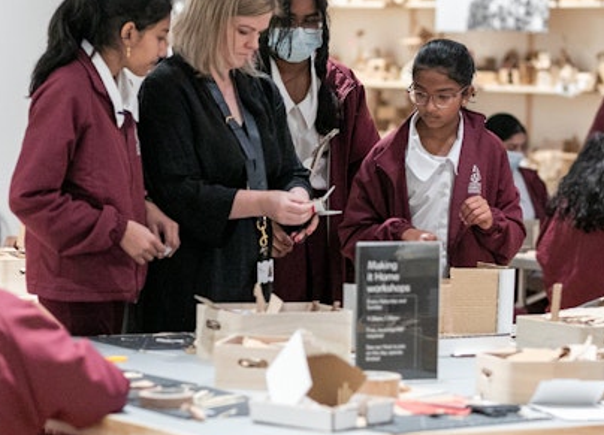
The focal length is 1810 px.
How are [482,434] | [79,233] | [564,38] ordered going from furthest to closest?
[564,38] > [79,233] > [482,434]

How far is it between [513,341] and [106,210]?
41.1 inches

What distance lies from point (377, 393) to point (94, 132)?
112cm

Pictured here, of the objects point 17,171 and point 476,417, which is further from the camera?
point 17,171

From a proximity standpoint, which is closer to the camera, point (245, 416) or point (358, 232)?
point (245, 416)

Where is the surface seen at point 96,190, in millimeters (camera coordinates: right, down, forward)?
(-478, -63, 4188)

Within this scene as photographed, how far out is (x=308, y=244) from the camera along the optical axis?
502cm

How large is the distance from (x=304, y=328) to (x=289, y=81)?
130 cm

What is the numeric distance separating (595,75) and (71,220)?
19.5 feet

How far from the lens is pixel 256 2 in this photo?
171 inches

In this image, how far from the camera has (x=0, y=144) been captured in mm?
6583

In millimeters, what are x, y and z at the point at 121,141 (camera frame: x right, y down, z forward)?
(-427, -181, 4263)

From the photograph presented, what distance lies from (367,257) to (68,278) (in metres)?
0.88

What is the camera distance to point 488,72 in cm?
1004

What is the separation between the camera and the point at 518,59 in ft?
32.9

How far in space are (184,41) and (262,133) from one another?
1.09ft

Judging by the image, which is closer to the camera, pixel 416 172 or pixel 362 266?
pixel 362 266

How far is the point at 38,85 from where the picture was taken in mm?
4263

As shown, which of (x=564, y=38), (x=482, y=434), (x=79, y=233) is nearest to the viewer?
(x=482, y=434)

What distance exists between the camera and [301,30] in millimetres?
4833

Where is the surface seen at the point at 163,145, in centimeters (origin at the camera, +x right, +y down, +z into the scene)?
(-34, -17, 439)

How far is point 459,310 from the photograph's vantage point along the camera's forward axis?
14.7 feet

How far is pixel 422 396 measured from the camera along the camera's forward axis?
351cm
